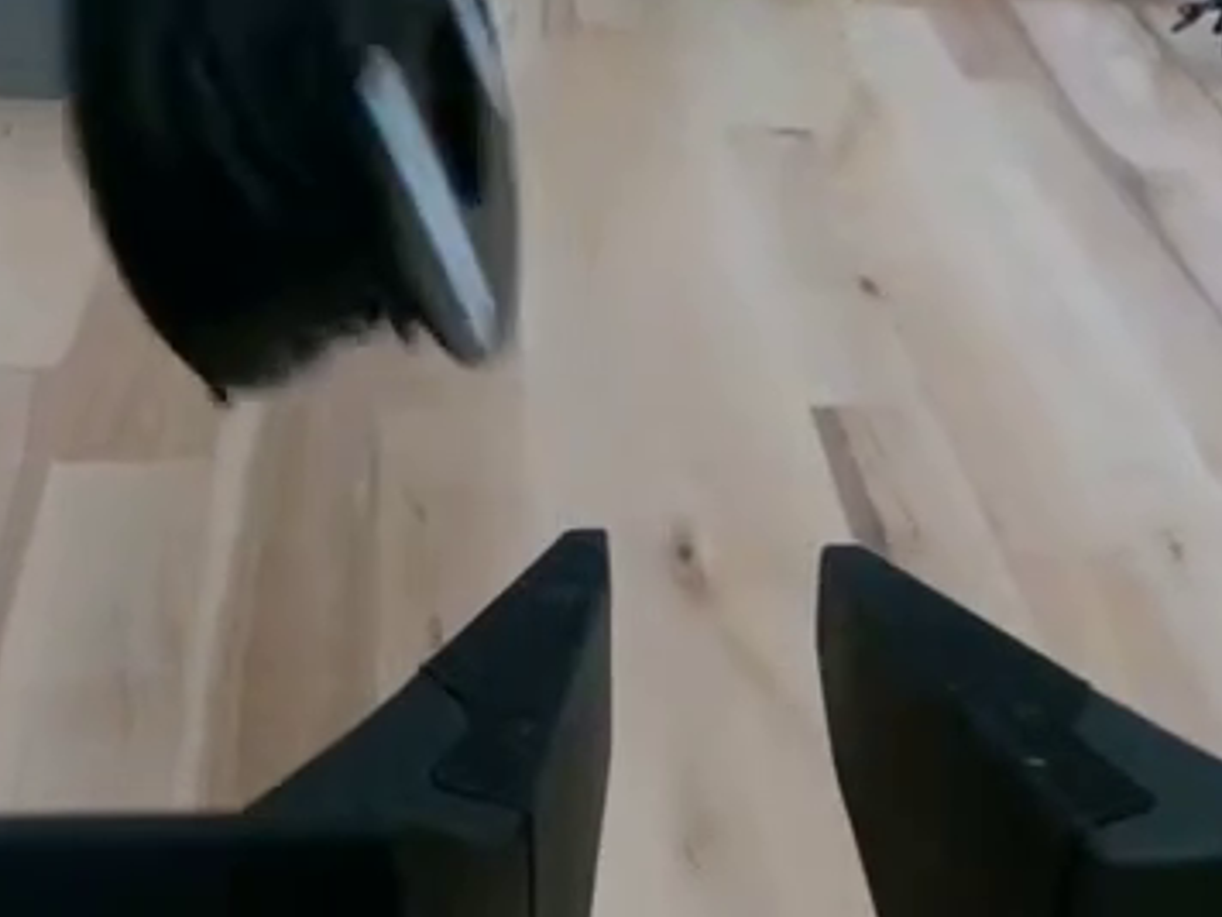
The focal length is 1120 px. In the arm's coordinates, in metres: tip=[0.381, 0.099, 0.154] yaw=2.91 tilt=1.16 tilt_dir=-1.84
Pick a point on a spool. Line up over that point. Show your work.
Spool: at (286, 97)
Spot straight below the gripper: below the picture
Error right in the picture ~ -0.054 m
Error up in the picture ~ 0.058 m
Picture right, in the arm's axes = (cos(yaw), sin(yaw)) = (cos(2.91), sin(2.91)) = (-0.973, 0.230)
Picture up, in the arm's axes = (-sin(yaw), cos(yaw)) = (-0.230, -0.973)
Move = error right * picture right + error up * picture up = -0.054 * (-0.973, 0.230) + 0.058 * (-0.230, -0.973) = (0.039, -0.069) m
New position = tip + move = (0.381, 0.099) + (0.039, -0.069) = (0.420, 0.030) m
Distance to move = sqrt(0.039**2 + (-0.069)**2) = 0.079 m
Lined up before the move (within 0.02 m)? 0.079 >= 0.02, so no
